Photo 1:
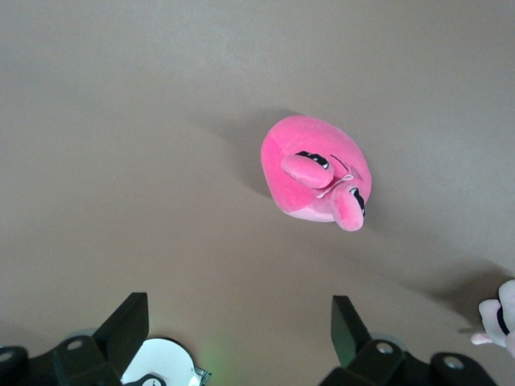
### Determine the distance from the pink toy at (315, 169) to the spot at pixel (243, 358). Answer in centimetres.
About 48.8 centimeters.

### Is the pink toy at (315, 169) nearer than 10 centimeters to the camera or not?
No.

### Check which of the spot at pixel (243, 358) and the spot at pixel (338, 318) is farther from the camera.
The spot at pixel (243, 358).

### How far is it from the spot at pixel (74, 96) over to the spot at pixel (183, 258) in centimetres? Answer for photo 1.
About 34.6 centimeters.

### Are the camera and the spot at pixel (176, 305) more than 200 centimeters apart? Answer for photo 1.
No.

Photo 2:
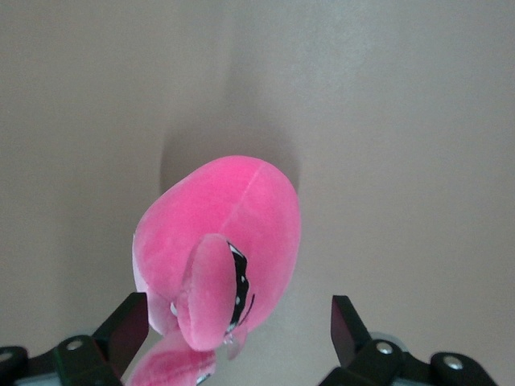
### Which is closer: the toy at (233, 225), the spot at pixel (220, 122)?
The toy at (233, 225).

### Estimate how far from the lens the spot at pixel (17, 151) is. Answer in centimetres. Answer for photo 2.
About 33.6 centimeters.

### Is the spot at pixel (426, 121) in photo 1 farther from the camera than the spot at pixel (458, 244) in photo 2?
Yes.

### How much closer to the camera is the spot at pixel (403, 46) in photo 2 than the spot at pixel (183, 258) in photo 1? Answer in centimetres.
31.6 centimeters.

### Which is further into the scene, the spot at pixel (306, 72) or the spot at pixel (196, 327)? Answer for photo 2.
The spot at pixel (306, 72).

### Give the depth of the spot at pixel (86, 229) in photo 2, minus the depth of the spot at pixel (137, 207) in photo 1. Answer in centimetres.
-22.7 centimeters.

